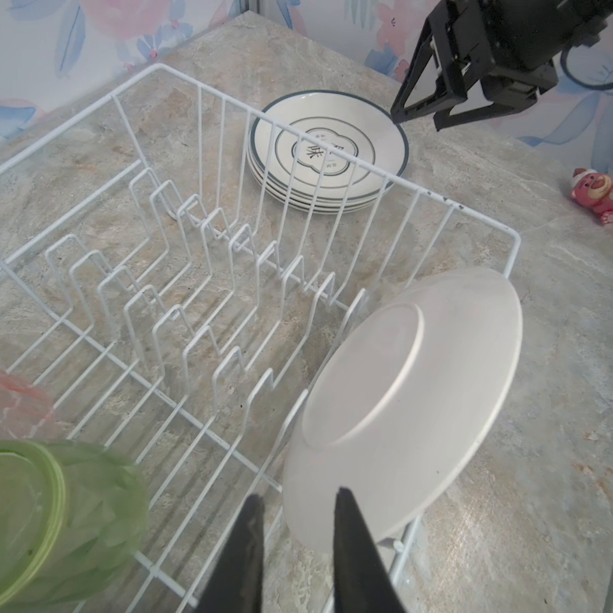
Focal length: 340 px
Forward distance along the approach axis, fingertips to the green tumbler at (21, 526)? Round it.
Something like 3 cm.

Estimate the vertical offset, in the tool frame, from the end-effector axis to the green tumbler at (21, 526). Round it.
Move the gripper 5 cm down.

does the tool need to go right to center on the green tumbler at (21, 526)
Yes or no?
No

